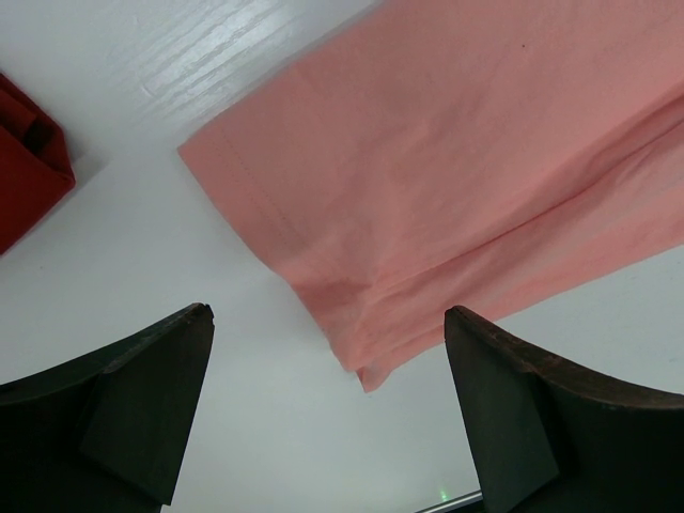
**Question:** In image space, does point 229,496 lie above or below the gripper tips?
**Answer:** below

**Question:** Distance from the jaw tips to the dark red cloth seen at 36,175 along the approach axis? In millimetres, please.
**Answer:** about 59 millimetres

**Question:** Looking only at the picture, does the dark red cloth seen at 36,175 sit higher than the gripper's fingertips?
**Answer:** yes

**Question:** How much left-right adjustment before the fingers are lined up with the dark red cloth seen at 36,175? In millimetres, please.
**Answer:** left 125 millimetres

